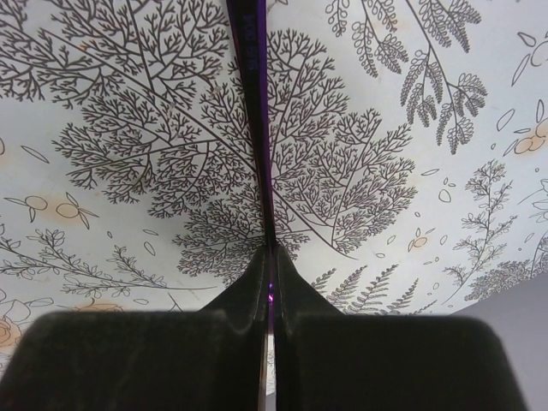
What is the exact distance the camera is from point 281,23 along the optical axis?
3.36 inches

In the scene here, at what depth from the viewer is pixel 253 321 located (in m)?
0.067

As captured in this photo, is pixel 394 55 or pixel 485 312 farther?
pixel 485 312

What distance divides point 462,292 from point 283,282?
187mm

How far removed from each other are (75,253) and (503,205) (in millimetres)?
194

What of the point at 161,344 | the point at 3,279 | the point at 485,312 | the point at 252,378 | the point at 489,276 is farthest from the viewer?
the point at 485,312

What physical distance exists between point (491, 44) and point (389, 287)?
139 millimetres

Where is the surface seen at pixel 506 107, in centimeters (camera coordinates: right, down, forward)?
(8.4, -3.7, 12.1)

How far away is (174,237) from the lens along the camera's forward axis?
0.433 feet

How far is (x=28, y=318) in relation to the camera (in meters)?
0.149

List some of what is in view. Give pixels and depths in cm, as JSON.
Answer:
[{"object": "spoon handle", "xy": [253, 103], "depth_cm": 9.9}]

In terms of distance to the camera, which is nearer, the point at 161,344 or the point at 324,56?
the point at 161,344

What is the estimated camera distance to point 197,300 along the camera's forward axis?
16.7 centimetres

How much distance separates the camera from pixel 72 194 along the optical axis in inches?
4.26

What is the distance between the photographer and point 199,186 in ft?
0.383

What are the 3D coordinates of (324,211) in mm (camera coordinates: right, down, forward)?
(21, 1, 140)

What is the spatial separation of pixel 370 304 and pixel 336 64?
0.160 metres

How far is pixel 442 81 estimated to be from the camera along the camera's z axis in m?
0.107
